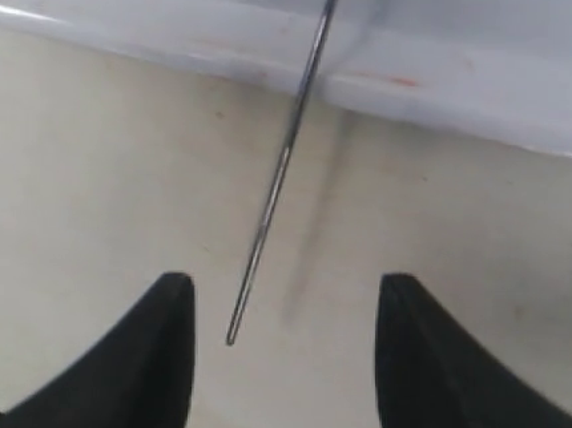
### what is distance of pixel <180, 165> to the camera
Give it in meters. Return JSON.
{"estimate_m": 0.179}

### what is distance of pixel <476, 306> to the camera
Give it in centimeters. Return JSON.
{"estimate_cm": 16.1}

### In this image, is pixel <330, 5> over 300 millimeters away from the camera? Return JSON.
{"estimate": false}

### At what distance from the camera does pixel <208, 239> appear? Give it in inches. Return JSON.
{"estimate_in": 7.2}

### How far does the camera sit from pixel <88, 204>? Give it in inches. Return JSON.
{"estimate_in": 7.7}

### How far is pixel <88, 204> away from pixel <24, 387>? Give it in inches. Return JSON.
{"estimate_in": 3.2}

